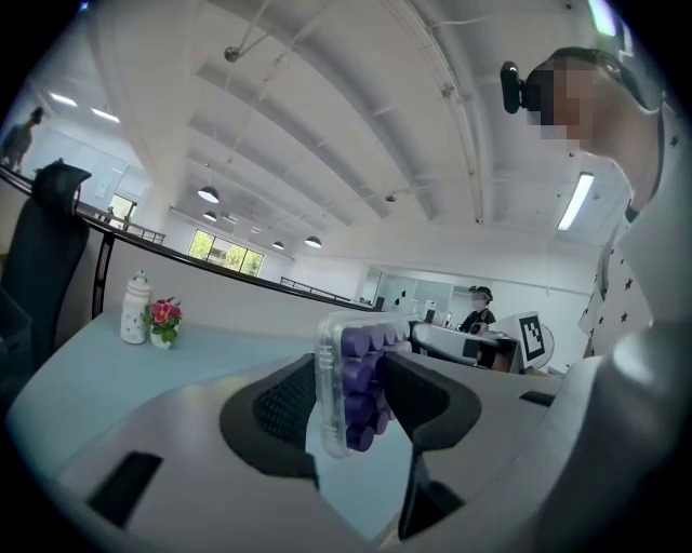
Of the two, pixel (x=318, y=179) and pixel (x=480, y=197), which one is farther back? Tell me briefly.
I think pixel (x=318, y=179).
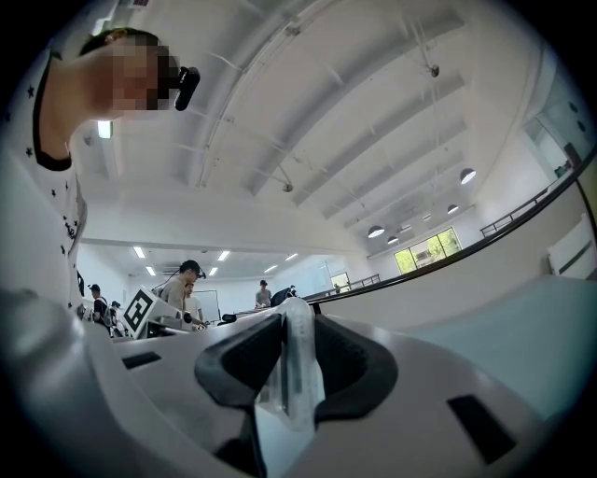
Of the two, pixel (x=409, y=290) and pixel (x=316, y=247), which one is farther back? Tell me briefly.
I think pixel (x=316, y=247).
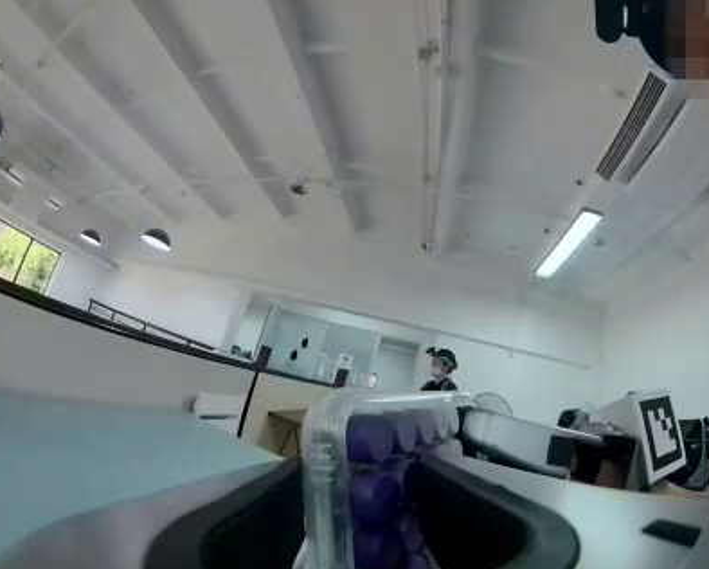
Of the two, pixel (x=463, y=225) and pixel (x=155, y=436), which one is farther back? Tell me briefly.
I think pixel (x=463, y=225).
